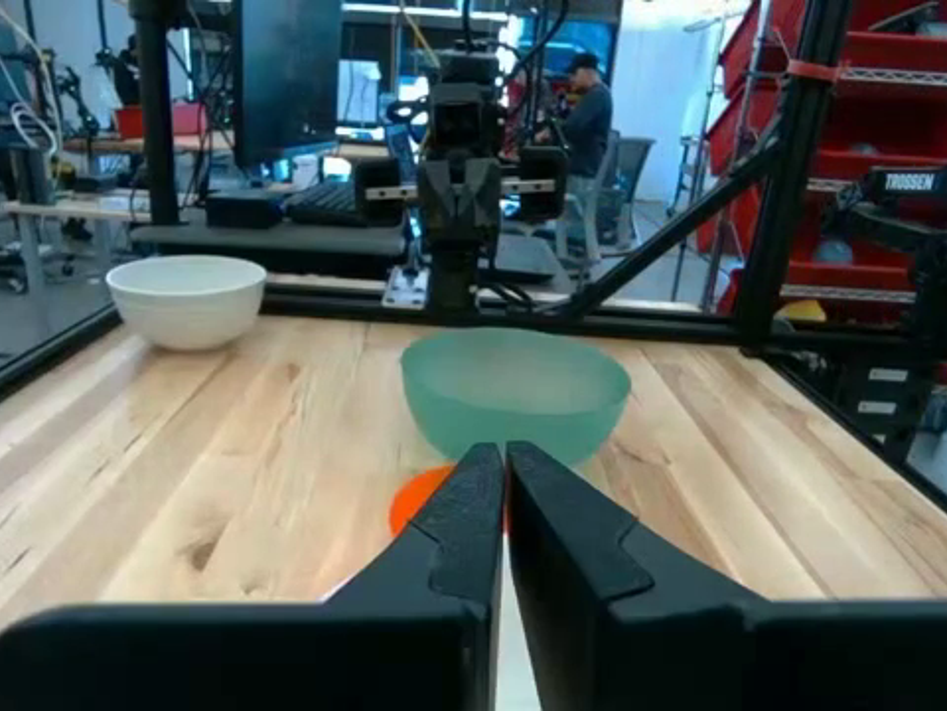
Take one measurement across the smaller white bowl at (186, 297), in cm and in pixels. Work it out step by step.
Actual size ≈ 13.2 cm
Opposite edges: (115, 302), (261, 302)
Apparent size = 261 − 115 = 146 px
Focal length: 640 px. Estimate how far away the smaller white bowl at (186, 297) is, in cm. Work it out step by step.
Depth = focal length × actual size / apparent size = 640 × 13.2 / 146 = 57.9 cm
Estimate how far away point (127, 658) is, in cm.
3.4
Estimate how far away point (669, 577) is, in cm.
6.1
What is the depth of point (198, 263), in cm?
69.6
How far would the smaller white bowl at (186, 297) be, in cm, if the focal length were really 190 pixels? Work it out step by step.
Depth = focal length × actual size / apparent size = 190 × 13.2 / 146 = 17.2 cm
